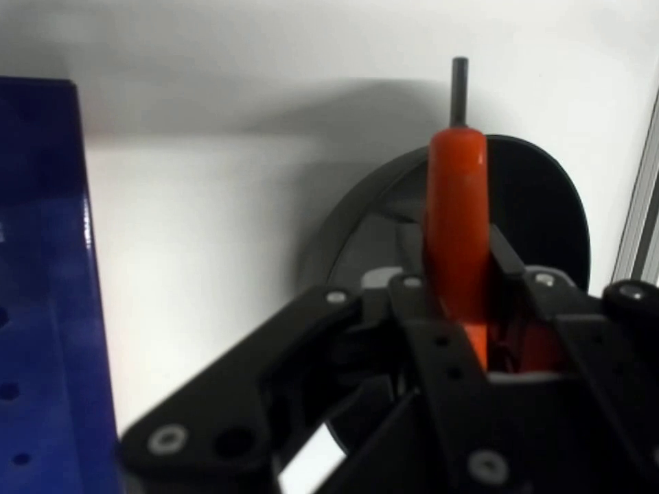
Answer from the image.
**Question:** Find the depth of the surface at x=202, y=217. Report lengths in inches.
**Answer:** 10.7 in.

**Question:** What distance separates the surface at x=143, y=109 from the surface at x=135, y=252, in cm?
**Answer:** 7.0 cm.

